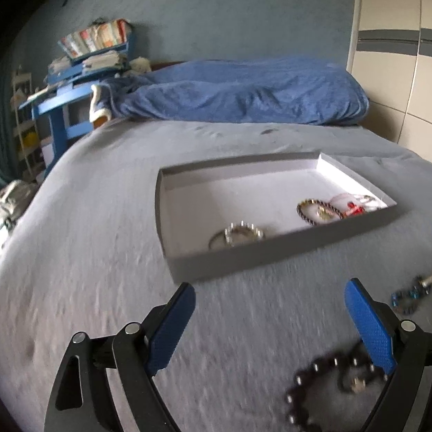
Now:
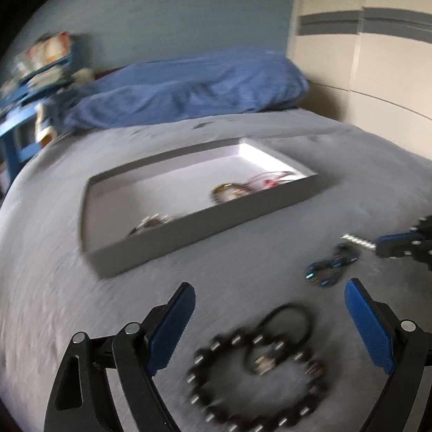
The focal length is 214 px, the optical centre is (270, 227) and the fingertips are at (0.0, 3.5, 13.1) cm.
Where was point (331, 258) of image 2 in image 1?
[410, 289]
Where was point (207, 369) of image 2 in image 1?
[306, 389]
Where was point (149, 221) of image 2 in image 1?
[236, 227]
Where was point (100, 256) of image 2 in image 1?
[186, 261]
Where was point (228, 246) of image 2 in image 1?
[320, 267]
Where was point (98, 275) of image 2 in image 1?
[173, 279]
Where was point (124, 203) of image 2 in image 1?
[202, 202]
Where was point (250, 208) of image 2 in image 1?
[340, 231]
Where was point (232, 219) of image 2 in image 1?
[323, 240]
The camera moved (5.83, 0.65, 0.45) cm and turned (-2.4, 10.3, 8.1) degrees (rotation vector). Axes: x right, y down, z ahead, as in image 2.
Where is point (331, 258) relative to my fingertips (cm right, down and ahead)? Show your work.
Same point in image 1: (410, 289)
Lens distortion: too large to triangulate
Depth ≈ 20.6 cm
Right of the camera ≈ 6.0 cm
Down from the camera ≈ 3.2 cm
From the fingertips = (right, down, depth) − fingertips = (6.0, 3.2, 20.6) − (0.0, 3.5, 13.1) = (6.0, -0.3, 7.5) cm
Would closing now pinch that exact spot? no
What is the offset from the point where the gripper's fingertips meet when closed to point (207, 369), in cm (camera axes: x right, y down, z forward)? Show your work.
Same point in image 1: (306, 389)
Lens distortion: too large to triangulate
Depth ≈ 11.3 cm
Right of the camera ≈ -4.1 cm
Down from the camera ≈ 9.4 cm
From the fingertips = (right, down, depth) − fingertips = (-4.1, 9.4, 11.3) − (0.0, 3.5, 13.1) = (-4.1, 5.9, -1.8) cm
Would closing now pinch that exact spot? no
